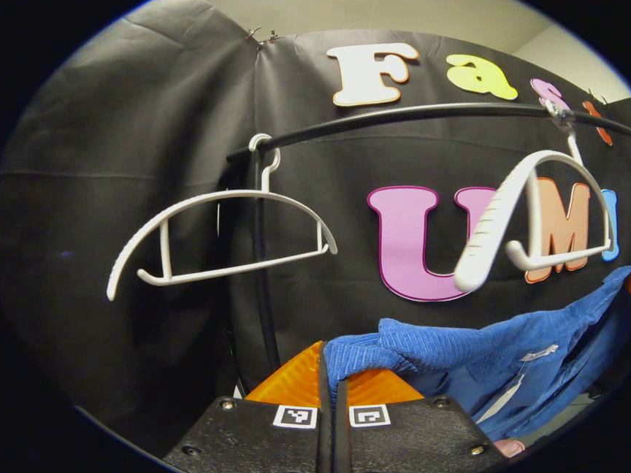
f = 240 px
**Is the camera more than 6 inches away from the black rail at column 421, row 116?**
Yes

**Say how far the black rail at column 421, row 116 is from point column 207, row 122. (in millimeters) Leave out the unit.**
402

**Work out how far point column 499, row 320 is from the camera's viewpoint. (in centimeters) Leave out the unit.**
39.9

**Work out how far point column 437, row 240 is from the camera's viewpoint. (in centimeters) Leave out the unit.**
44.3

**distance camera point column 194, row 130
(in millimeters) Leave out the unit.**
356

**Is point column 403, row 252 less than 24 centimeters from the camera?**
No

